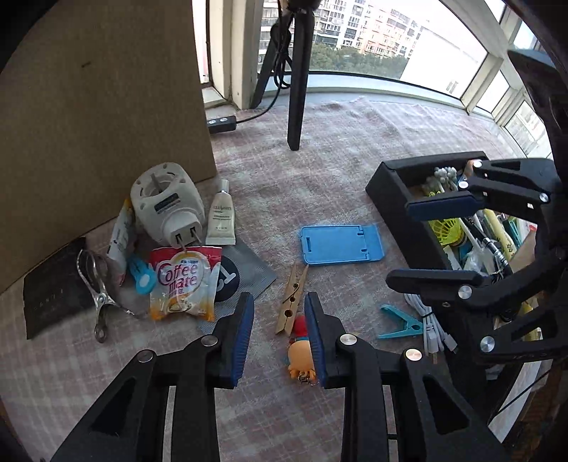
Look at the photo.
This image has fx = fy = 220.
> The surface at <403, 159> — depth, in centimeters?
19.5
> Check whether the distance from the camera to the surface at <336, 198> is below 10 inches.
yes
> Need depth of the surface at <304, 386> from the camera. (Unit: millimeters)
143
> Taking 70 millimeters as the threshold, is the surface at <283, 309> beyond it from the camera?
yes
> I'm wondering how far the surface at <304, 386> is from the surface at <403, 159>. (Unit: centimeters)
23.5
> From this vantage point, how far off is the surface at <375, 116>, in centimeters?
29.9
